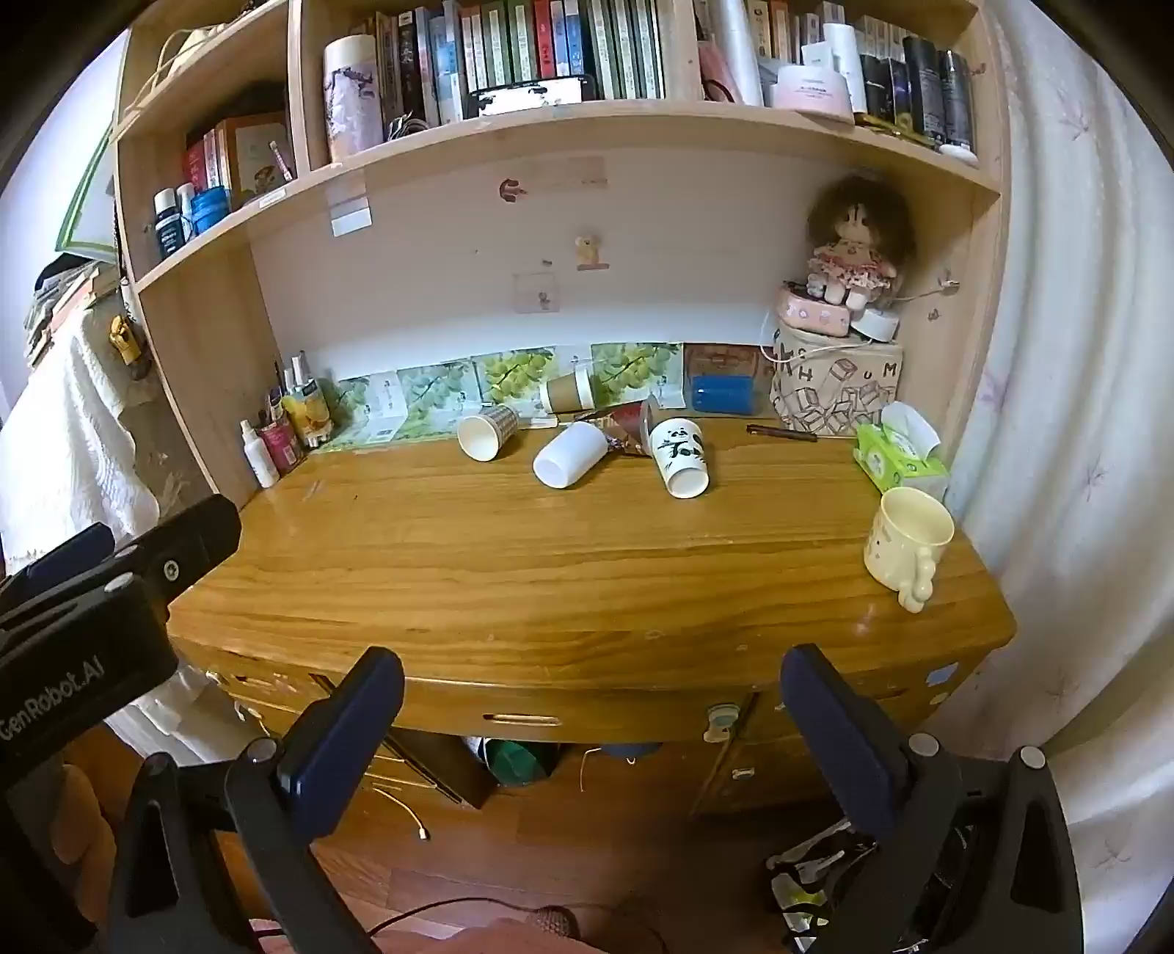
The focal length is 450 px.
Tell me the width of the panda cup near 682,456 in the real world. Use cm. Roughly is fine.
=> About 6 centimetres.
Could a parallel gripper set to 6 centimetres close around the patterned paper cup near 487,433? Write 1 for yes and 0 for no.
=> 0
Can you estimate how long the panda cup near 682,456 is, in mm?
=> Somewhere around 104 millimetres.
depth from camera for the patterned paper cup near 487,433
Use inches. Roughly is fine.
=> Roughly 25 inches.
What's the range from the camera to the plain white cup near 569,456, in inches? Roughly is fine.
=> The camera is 22 inches from the plain white cup near 569,456.
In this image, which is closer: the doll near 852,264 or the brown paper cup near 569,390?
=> It looks like the doll is nearer.
